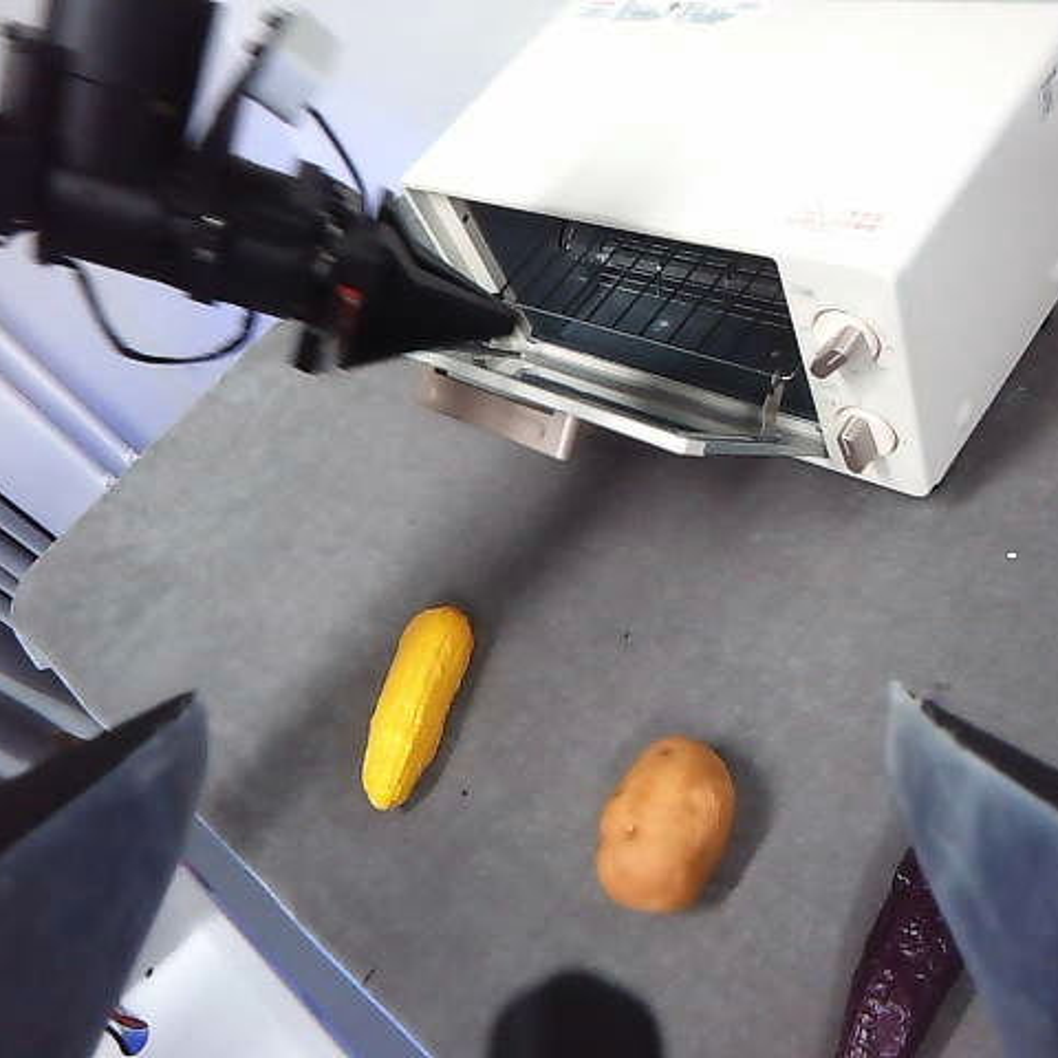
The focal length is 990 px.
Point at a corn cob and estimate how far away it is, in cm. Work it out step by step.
Pixel: (417, 702)
Opposite edges: (377, 809), (452, 607)
Size in pixels = √((452 - 377)² + (809 - 607)²) = 215 px
True size ≈ 13.3 cm
Depth = focal length × true size / size in pixels = 990 × 13.3 / 215 = 61.2 cm
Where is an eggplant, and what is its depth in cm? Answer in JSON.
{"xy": [909, 970], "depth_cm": 43.9}
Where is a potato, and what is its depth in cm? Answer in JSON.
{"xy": [671, 823], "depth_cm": 49.3}
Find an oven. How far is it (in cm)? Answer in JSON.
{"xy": [787, 199], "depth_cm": 49.4}
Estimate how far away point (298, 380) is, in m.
0.912
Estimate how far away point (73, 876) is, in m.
0.096
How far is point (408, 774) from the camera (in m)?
0.600
